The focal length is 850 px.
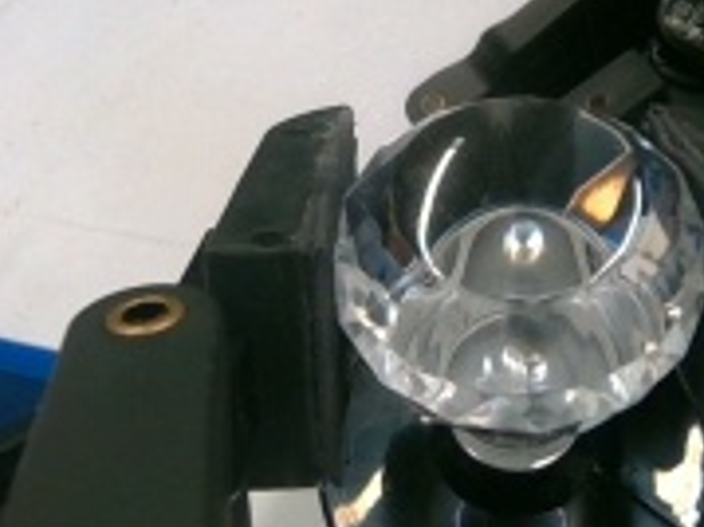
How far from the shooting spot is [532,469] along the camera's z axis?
113 millimetres

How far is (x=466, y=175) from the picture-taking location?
3.69 inches

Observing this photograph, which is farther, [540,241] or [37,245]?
[37,245]

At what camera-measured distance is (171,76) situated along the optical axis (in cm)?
34.0

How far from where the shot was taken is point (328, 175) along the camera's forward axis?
0.316 feet

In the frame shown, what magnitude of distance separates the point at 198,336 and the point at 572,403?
36 millimetres

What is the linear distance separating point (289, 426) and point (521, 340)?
0.97 inches

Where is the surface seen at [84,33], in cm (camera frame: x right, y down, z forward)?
(-10.9, -9.5, 36.3)

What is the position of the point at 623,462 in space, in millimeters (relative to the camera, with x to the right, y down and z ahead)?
(38, 28, 117)

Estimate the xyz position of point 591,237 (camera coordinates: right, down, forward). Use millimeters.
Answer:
(26, -3, 88)

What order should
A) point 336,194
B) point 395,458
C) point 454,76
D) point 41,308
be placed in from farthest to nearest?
point 41,308 > point 454,76 > point 395,458 > point 336,194

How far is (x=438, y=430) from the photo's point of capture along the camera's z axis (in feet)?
0.40

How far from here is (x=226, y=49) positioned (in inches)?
13.78

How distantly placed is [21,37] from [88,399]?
0.33 metres

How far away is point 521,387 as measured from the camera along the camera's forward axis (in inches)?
3.25

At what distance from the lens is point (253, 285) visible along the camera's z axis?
3.21 inches

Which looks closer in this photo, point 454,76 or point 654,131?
point 654,131

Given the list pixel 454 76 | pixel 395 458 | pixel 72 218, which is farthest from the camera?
pixel 72 218

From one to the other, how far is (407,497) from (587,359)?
0.159 feet

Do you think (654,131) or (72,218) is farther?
(72,218)

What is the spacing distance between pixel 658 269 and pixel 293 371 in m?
0.04

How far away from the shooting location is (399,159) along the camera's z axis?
9.4cm
